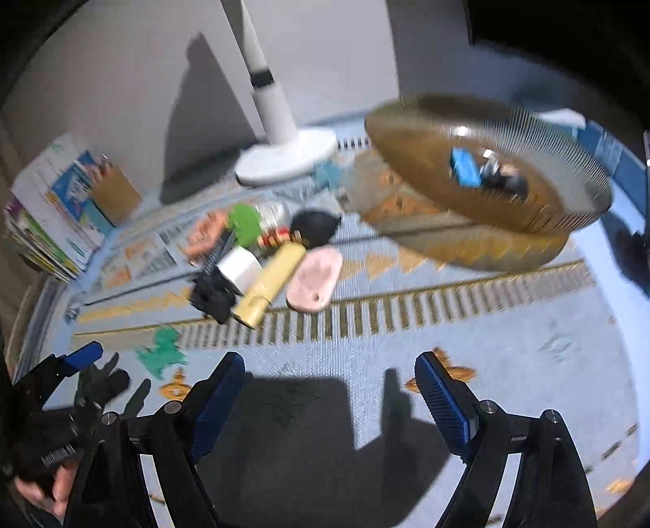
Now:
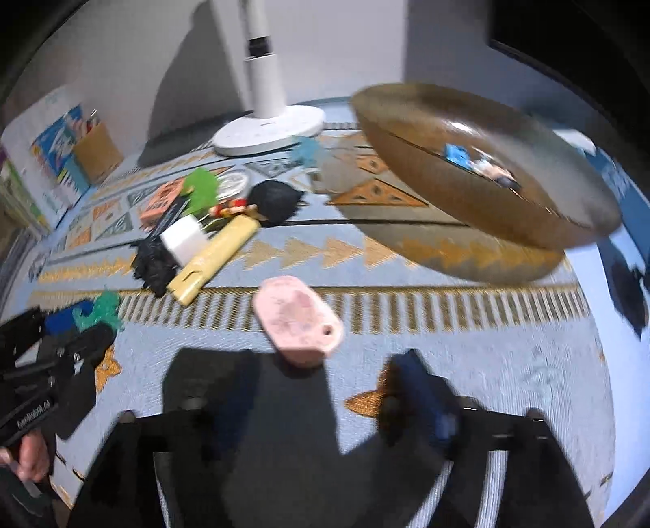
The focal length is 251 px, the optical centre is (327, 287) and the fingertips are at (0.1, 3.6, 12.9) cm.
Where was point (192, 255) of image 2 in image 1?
[251, 282]
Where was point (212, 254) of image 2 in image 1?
[270, 279]
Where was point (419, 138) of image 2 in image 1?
[427, 149]
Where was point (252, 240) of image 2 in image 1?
[302, 263]
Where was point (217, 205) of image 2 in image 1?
[263, 235]
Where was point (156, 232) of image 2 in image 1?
[210, 265]
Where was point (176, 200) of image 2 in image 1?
[221, 234]
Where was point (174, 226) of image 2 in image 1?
[229, 258]
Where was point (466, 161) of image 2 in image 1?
[472, 165]
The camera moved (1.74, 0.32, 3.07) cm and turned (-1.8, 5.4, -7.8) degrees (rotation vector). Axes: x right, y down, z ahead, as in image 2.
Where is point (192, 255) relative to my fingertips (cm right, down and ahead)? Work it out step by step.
In image 1: (251, 282)
Lens distortion: too large to triangulate
Estimated depth ≈ 16.3 cm
Right of the camera ≈ -9.8 cm
Down from the camera ≈ -2.4 cm
From the fingertips = (right, down, depth) − fingertips = (-9.8, -2.4, 16.3) − (0.1, 3.6, 12.9) = (-9.9, -6.0, 3.4) cm
Would the fingertips close on that exact spot? no
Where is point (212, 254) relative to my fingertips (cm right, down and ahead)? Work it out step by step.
In image 1: (270, 279)
Lens distortion: too large to triangulate
Estimated depth ≈ 15.8 cm
Right of the camera ≈ -7.9 cm
Down from the camera ≈ -2.3 cm
From the fingertips = (right, down, depth) − fingertips = (-7.9, -2.3, 15.8) − (0.1, 3.6, 12.9) = (-8.0, -5.9, 2.9) cm
Would the fingertips close on that exact spot? no
